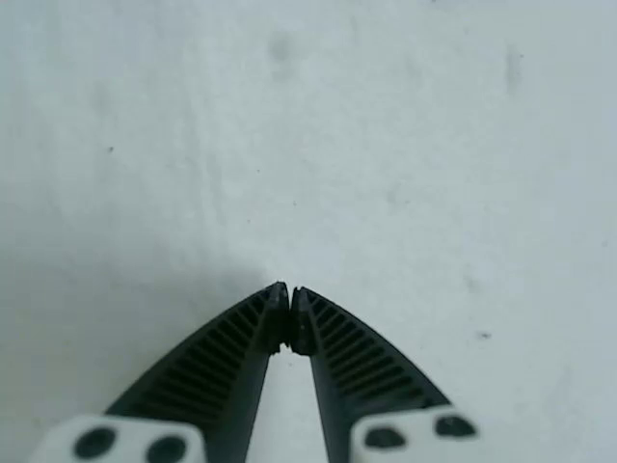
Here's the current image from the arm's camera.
The depth of the spot at pixel 310,40 is 0.165m.
The camera's distance to the spot at pixel 343,84 comes out to 0.172m.
Comparing the spot at pixel 43,232 and the spot at pixel 482,46, the more distant object is the spot at pixel 482,46.
The straight-line distance between the spot at pixel 489,140 and the spot at pixel 310,40 is 0.094m.
Measured point to point, the spot at pixel 343,84 and the spot at pixel 43,232 are 0.119m apart.
In camera coordinates, the spot at pixel 489,140 has a depth of 0.200m.
The camera is separated from the spot at pixel 359,279 by 0.185m.
